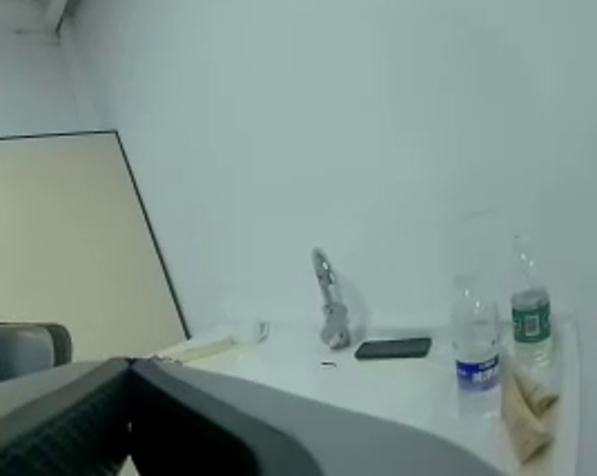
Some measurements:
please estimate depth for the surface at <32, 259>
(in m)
I'd say 1.001 metres.

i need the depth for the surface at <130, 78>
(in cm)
I'd say 127.5 centimetres.

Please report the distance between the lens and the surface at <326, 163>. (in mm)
Looks like 872 millimetres.

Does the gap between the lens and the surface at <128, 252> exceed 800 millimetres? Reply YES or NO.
YES

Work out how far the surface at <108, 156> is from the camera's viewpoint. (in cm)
That's 135.0 centimetres.

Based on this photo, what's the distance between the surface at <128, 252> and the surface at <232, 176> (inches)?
Approximately 24.4 inches.

